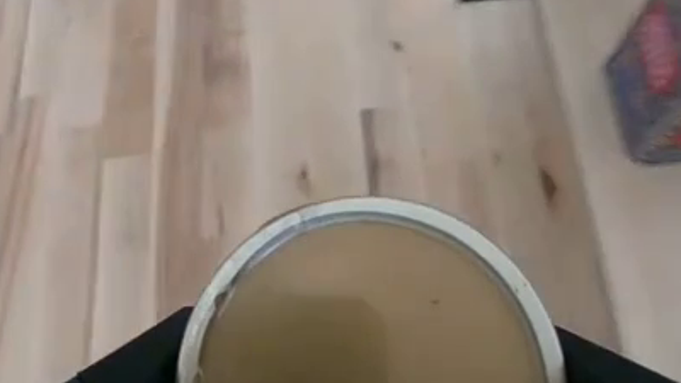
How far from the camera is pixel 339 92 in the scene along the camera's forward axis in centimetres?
47.8

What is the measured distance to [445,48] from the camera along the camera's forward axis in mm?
489

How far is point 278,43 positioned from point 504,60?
195 millimetres

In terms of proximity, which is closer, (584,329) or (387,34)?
(584,329)

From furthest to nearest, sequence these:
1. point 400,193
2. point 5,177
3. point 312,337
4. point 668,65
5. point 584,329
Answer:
1. point 5,177
2. point 400,193
3. point 584,329
4. point 668,65
5. point 312,337

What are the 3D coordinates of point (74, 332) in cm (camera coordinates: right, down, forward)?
(-20.6, 10.9, 40.7)

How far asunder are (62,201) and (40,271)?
62mm

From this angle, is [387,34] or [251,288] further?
[387,34]

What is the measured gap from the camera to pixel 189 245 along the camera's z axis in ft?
1.412

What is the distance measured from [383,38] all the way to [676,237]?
0.306m

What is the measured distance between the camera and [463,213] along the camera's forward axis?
0.427 metres

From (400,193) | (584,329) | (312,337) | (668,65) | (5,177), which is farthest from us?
(5,177)

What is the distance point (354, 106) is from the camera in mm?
472

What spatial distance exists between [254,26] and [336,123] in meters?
0.128

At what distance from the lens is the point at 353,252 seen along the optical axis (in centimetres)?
8.6

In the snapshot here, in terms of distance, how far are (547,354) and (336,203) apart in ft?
0.133

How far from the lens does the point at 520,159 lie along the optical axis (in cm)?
44.2

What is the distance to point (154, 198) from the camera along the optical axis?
0.449 meters

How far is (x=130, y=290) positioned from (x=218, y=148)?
0.447ft

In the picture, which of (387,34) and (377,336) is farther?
(387,34)

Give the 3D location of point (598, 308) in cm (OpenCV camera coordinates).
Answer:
(18.1, 8.3, 39.2)

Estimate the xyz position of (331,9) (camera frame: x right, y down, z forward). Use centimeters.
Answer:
(-1.0, -16.3, 51.4)

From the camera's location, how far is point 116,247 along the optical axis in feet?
1.423
